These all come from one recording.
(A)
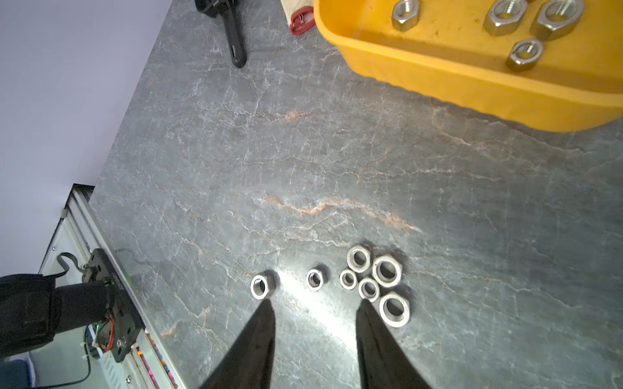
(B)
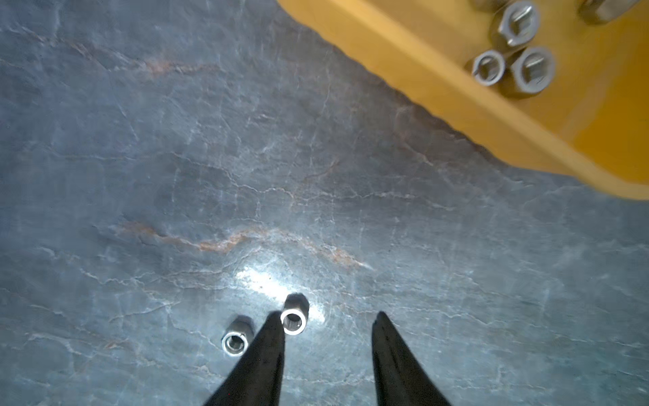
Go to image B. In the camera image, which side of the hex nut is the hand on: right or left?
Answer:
Left
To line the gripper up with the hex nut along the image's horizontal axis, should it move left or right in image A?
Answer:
Right
